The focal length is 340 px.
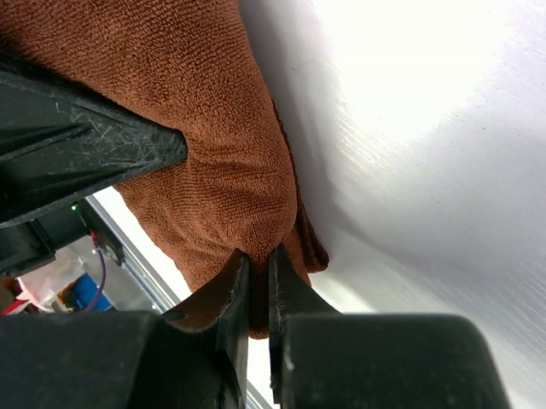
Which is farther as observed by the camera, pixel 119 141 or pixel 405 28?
pixel 119 141

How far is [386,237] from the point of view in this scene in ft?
0.419

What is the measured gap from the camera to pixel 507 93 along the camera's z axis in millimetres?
80

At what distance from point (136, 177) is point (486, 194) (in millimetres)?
148

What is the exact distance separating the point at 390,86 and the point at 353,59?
0.014m

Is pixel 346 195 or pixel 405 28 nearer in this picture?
pixel 405 28

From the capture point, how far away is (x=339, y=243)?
14.7cm

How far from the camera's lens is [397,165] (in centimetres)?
10.9

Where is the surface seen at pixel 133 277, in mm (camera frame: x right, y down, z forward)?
(-201, 100, 479)

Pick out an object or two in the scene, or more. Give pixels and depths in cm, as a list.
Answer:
- brown towel (213,128): 11.7 cm

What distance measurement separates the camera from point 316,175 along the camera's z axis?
0.445 feet

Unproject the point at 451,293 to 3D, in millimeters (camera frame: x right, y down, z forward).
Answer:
(64, 31, 120)

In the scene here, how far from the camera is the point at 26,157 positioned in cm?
12.4

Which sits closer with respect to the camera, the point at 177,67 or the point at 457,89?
the point at 457,89

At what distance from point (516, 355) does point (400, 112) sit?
82 mm

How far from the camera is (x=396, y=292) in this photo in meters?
0.139

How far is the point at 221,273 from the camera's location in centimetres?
10.6

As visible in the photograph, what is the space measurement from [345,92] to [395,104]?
0.056ft
